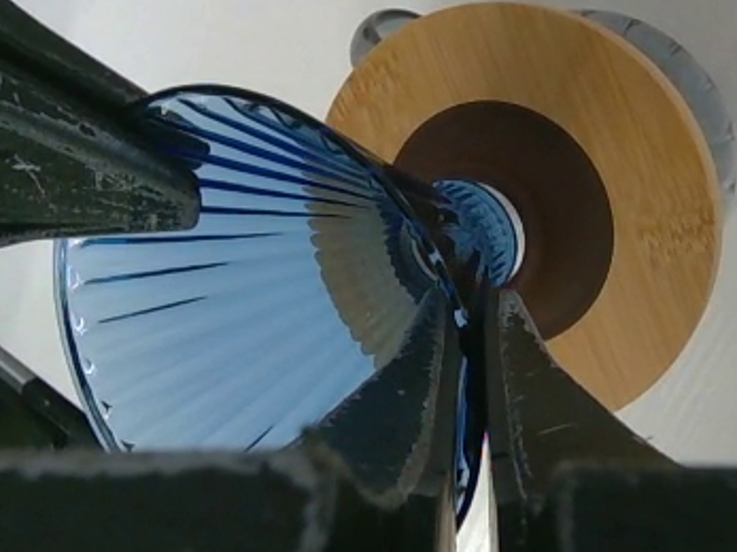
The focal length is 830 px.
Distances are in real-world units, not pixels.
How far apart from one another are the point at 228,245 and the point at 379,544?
0.477 feet

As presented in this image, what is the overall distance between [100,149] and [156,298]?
0.05 metres

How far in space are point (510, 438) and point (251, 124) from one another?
91 mm

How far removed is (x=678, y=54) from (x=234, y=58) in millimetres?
209

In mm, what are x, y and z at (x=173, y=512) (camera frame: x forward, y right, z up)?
(34, -7, -9)

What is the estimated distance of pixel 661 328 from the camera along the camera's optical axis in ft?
0.69

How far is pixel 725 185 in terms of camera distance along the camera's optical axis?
281mm

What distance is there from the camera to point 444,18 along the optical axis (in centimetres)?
22.0

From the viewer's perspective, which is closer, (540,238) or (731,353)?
(540,238)

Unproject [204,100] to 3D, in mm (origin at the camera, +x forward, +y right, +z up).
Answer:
(148, -28, 31)

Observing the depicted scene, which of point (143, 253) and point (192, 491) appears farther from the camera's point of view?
point (143, 253)

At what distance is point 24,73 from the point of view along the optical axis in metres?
0.14

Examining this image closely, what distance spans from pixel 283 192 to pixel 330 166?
0.01m

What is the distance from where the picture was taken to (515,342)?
11.1 cm

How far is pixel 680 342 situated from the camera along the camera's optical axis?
207mm

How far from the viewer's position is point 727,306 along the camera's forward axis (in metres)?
0.30

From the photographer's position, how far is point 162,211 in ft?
0.54

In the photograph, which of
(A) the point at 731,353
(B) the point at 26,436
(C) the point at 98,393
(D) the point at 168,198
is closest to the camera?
(D) the point at 168,198

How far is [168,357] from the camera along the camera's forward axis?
0.615 feet

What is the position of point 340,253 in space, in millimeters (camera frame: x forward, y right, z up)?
(190, -6, 5)

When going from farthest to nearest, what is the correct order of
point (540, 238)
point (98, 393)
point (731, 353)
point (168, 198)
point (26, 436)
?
point (26, 436)
point (731, 353)
point (540, 238)
point (98, 393)
point (168, 198)

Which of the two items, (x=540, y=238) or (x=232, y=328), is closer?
(x=232, y=328)
